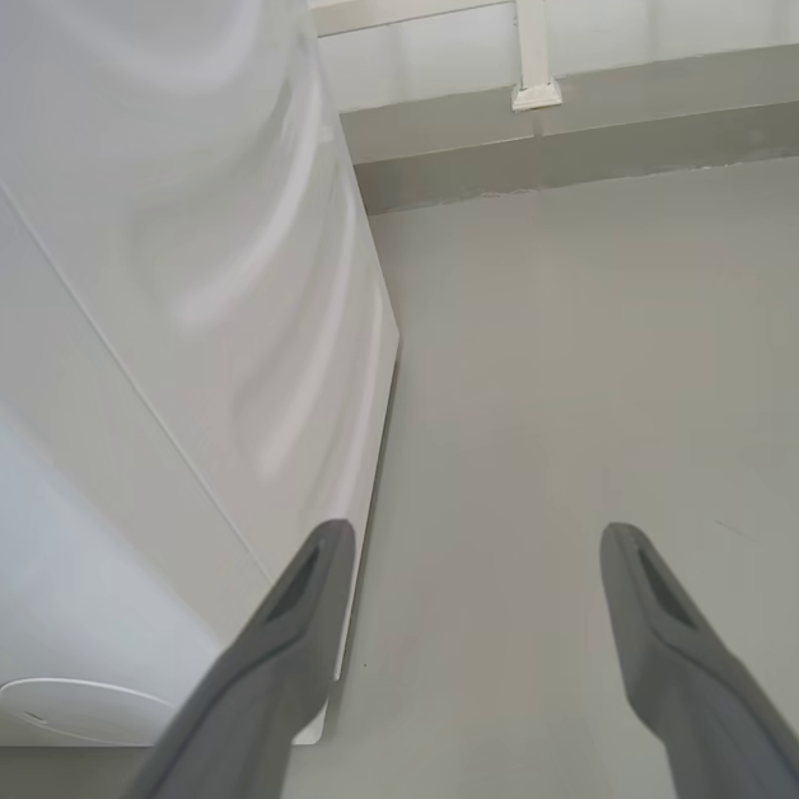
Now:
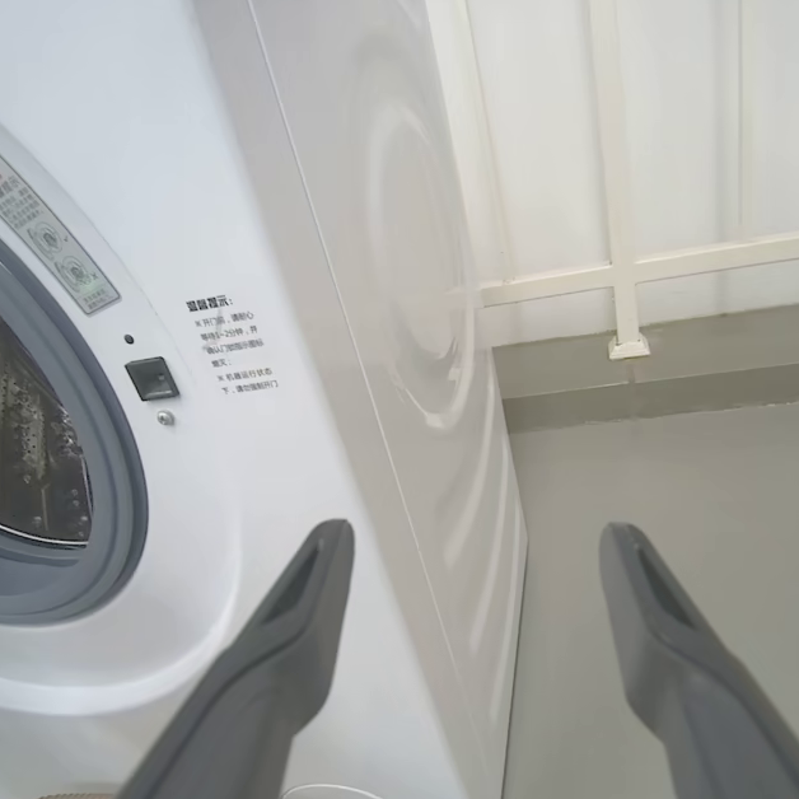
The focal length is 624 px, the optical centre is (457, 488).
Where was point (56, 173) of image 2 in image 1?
out of view
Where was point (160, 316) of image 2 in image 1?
out of view
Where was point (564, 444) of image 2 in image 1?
[453, 224]
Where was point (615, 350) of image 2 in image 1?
[518, 98]
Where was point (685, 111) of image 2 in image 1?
out of view
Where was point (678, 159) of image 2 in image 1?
out of view
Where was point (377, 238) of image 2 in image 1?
out of view
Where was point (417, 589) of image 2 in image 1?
[69, 352]
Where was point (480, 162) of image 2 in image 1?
out of view
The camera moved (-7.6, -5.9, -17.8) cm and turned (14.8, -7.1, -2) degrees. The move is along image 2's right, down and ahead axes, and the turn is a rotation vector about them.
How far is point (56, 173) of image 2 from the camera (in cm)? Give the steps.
Same point in image 1: out of view, so can't triangulate
Depth by eye: about 25.9 cm
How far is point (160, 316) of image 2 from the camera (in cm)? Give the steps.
Same point in image 1: out of view, so can't triangulate
Depth by eye: about 28.6 cm
